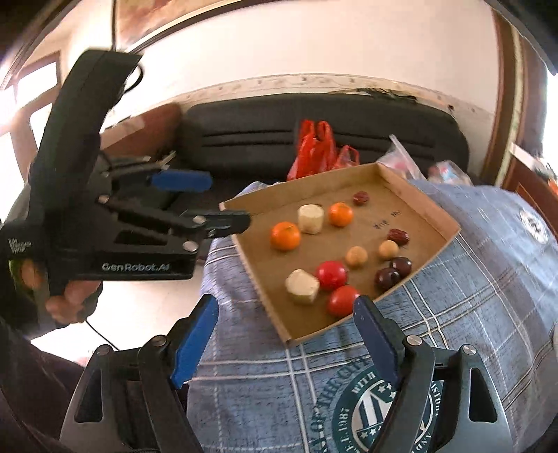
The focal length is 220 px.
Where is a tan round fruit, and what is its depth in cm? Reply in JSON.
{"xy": [355, 258], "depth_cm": 23.2}
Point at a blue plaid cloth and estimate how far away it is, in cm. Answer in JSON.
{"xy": [291, 393], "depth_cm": 15.1}
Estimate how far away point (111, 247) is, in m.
0.07
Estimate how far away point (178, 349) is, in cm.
6.6
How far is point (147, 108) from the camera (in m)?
1.31
